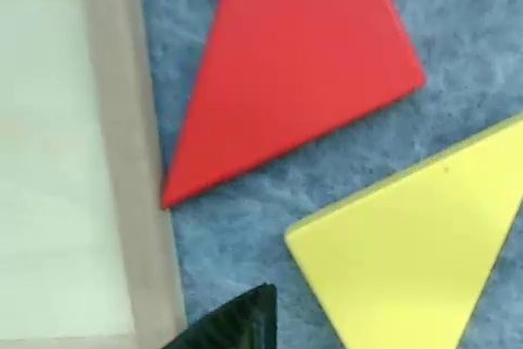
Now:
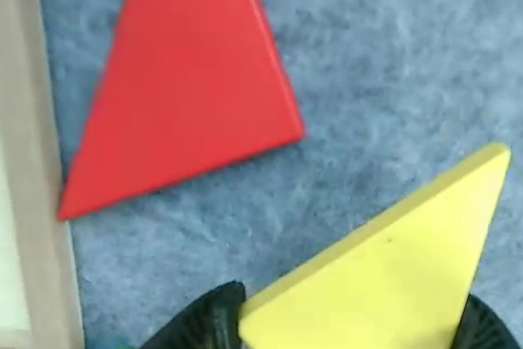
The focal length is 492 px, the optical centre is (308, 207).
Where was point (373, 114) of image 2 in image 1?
[495, 54]
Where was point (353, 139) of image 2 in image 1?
[473, 85]
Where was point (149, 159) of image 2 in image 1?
[257, 127]
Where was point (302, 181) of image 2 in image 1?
[420, 137]
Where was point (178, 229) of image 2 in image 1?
[284, 207]
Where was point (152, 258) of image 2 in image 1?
[259, 243]
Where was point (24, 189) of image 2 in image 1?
[129, 174]
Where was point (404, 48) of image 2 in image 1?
out of view
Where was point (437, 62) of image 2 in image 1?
out of view
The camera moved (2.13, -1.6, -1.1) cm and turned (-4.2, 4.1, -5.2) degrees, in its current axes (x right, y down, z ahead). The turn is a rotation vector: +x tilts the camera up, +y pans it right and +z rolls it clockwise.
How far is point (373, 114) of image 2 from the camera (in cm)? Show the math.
Same point in image 1: (495, 54)
Lens distortion: small
With the camera's turn undone = (495, 54) rotated by (4.2, -4.1, 5.2) degrees = (474, 34)
Parallax in x = 474 - 373 = 101 px
Pixels from centre = 474 - 308 = 166 px
Depth = (focal length * move right - pixels from centre * move ahead) / parallax = (492 * 2.13 - 166 * (-1.1)) / 101 = (1047.96 - (-182.6)) / 101 = 1230.56 / 101 = 12.2 cm
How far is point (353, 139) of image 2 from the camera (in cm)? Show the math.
Same point in image 1: (473, 85)
Lens distortion: small
With the camera's turn undone = (473, 85) rotated by (4.2, -4.1, 5.2) degrees = (449, 63)
Parallax in x = 449 - 353 = 96 px
Pixels from centre = 449 - 308 = 141 px
Depth = (focal length * move right - pixels from centre * move ahead) / parallax = (492 * 2.13 - 141 * (-1.1)) / 96 = (1047.96 - (-155.1)) / 96 = 1203.06 / 96 = 12.5 cm
